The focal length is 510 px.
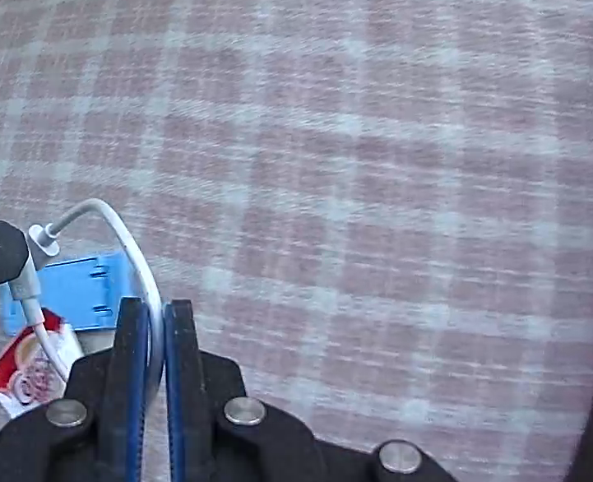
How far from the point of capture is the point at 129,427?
7.6 cm

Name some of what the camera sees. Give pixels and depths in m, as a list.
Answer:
- red-and-white sachet (25, 372): 0.229 m

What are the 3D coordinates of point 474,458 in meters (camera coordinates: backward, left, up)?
(-0.206, -0.086, -0.098)

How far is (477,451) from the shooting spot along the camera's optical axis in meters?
0.207

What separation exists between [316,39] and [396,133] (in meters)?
0.066

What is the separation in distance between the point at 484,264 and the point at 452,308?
2.4 centimetres

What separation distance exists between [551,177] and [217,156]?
0.548 ft

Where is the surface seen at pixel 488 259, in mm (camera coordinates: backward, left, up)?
(-221, -89, -10)

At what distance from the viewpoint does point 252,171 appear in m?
0.244

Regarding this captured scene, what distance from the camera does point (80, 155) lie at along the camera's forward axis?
260mm

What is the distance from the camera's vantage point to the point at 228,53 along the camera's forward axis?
25.7cm

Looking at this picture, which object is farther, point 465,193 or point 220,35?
point 220,35

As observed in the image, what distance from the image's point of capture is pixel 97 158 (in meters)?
0.258

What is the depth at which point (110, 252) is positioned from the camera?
0.808 ft

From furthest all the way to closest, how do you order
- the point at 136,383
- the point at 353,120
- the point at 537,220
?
1. the point at 353,120
2. the point at 537,220
3. the point at 136,383

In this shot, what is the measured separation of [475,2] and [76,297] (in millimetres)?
262

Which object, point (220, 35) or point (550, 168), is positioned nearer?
point (550, 168)

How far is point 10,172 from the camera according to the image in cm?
26.7
